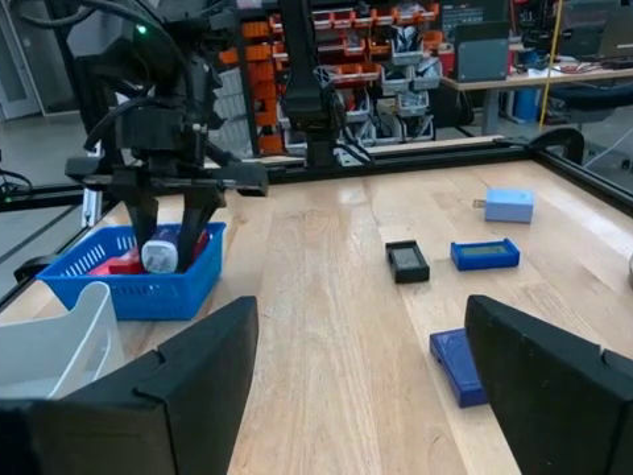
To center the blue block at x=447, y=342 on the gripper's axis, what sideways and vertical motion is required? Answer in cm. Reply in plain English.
In the tool frame, pointing the fingers straight at the blue block at x=447, y=342 calls for a shift of 8.3 cm to the right and 12.7 cm down.
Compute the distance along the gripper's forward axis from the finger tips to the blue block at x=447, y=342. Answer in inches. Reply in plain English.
The gripper's remaining advance to be level with the blue block at x=447, y=342 is 6.7 in.
